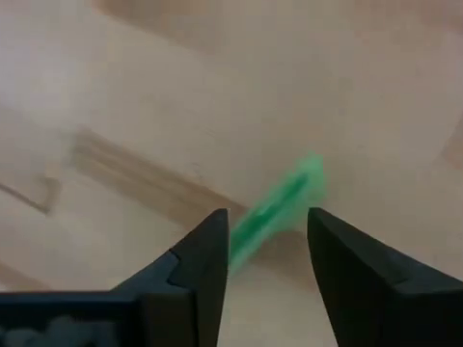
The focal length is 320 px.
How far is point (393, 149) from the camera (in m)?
0.104
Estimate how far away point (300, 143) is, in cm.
10.9
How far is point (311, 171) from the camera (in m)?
0.110
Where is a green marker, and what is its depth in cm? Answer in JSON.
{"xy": [274, 220], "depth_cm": 11.4}
